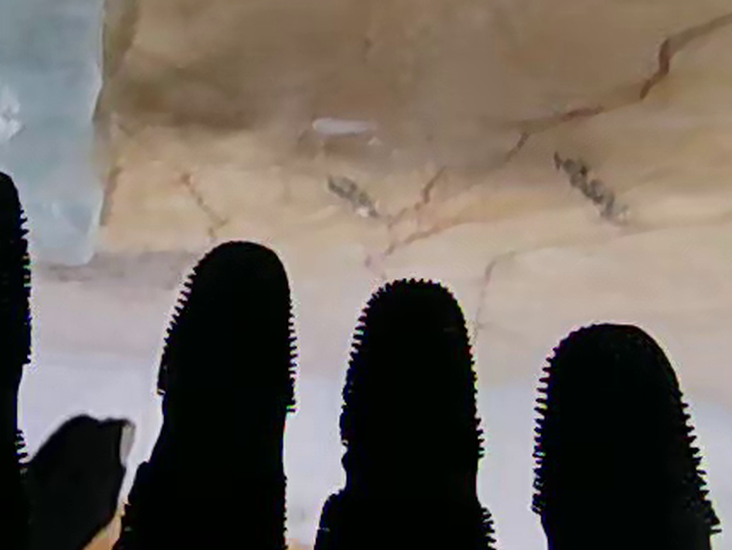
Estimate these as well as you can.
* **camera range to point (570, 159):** 19 cm
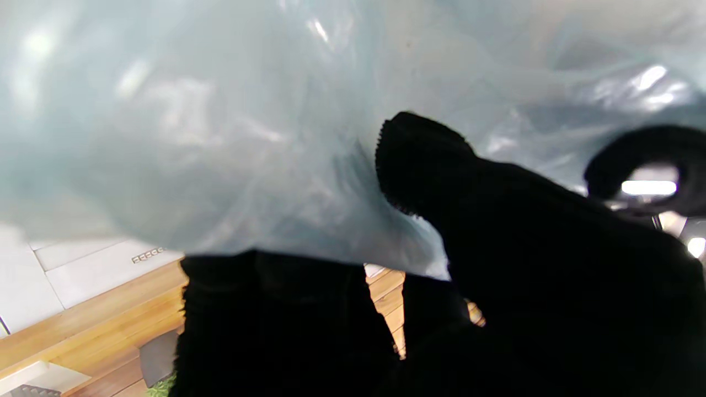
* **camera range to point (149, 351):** 38 cm
